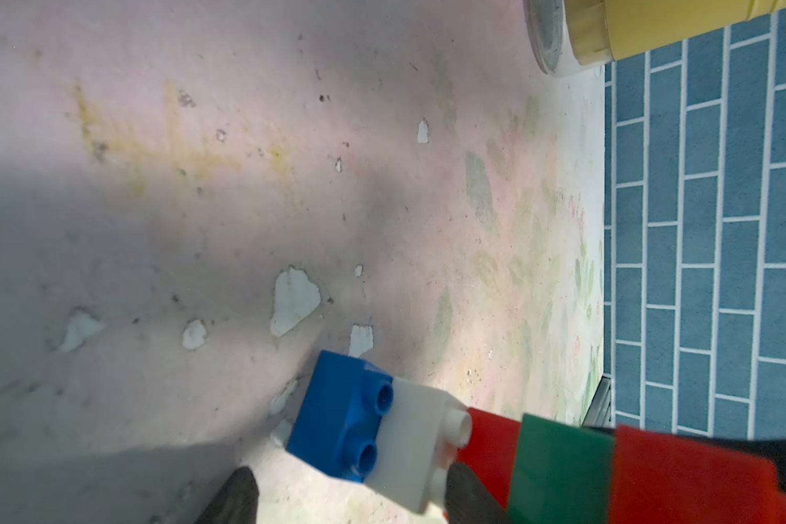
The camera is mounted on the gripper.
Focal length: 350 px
> remaining TCP advance to the blue plastic lego brick seen at column 347, row 397 in centimetres?
1.3 cm
> Could you tell me the side and height adjustment to line the gripper up with the blue plastic lego brick seen at column 347, row 397 in centimetres?
0.0 cm to the left, 1.2 cm up
